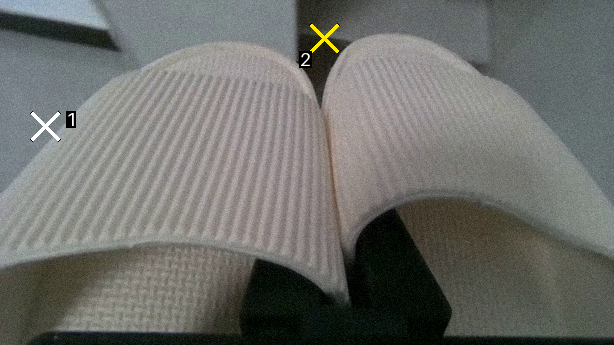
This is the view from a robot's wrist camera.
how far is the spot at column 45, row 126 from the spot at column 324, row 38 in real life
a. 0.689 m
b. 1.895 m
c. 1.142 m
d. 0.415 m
d.

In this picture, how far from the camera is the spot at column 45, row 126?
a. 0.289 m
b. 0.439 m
b.

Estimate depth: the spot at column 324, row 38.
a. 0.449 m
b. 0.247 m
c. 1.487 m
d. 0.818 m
a.

